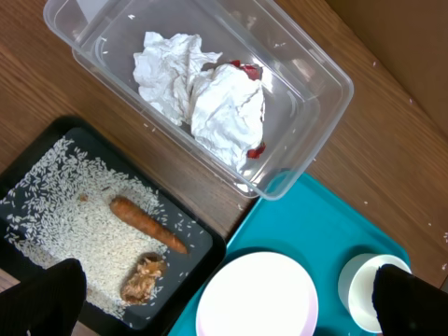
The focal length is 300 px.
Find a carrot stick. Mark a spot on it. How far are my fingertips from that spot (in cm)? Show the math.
Where the fingertips would meet: at (228, 276), depth ≈ 9.5 cm
Carrot stick: at (129, 213), depth ≈ 38.4 cm
Forward = object depth - fingertip depth = 38.4 - 9.5 = 28.9 cm
Right of the fingertips ≈ -12.8 cm
Down from the fingertips ≈ 2.2 cm
Total distance = √(forward² + right² + down²) = √(28.9² + (-12.8)² + 2.2²) = 31.7 cm
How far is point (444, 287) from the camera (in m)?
0.543
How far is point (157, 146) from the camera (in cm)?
41.7
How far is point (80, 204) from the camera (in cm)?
39.1
